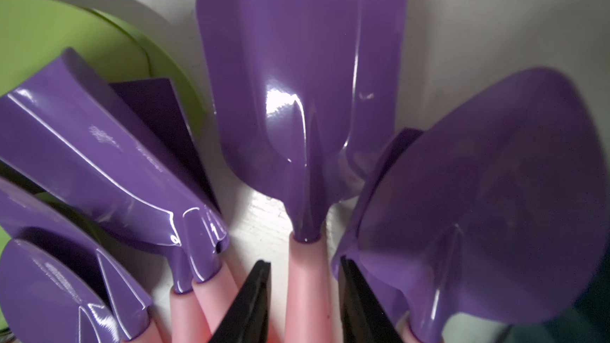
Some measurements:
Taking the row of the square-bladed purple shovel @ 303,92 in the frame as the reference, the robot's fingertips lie below it.
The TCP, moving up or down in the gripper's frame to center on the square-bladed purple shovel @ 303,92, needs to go 64 mm up.
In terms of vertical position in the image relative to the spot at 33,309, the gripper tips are further up.
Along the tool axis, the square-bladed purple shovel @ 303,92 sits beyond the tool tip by 19 mm.
